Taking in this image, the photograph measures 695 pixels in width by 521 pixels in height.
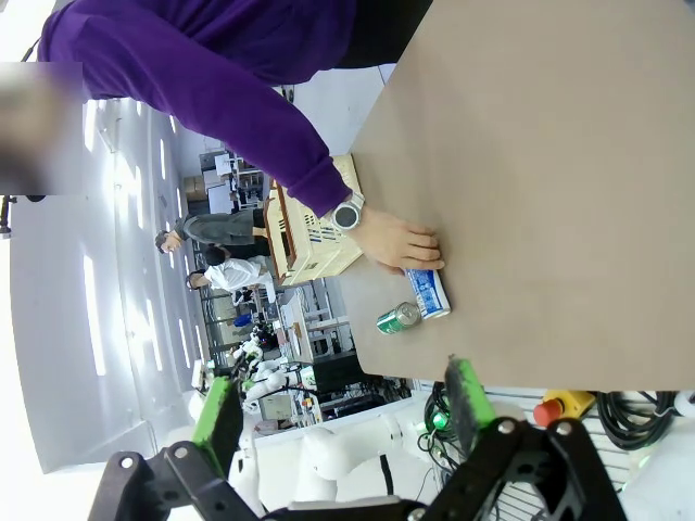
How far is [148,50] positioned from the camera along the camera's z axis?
1.464 ft

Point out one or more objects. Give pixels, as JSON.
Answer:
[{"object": "blue can", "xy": [429, 291]}, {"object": "green can", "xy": [399, 317]}]
